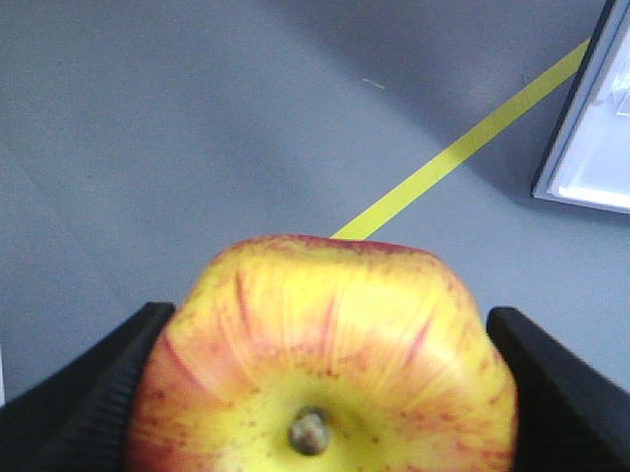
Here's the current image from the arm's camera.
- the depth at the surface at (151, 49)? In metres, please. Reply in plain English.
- The depth is 1.64 m.
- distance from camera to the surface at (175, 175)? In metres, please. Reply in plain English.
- Estimated at 1.40 m.
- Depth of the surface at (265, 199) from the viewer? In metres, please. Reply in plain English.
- Estimated at 1.34 m.
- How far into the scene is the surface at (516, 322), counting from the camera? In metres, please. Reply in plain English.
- I'd say 0.11 m.
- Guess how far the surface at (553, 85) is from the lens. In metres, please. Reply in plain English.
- Looks like 1.44 m.
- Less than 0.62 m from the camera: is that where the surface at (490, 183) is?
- no
